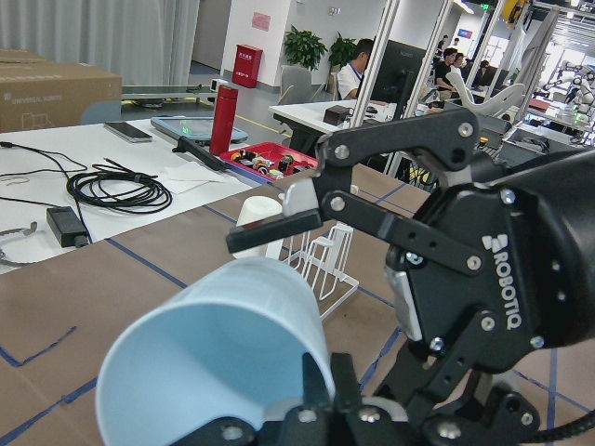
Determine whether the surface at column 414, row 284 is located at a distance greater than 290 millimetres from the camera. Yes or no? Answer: No.
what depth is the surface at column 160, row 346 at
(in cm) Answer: 17.8 centimetres.
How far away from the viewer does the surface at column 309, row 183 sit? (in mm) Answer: 162 millimetres.
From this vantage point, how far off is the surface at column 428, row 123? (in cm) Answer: 16.3 centimetres.
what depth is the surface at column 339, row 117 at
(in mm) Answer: 2199 millimetres.
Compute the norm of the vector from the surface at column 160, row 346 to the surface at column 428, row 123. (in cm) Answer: 13.9 centimetres.
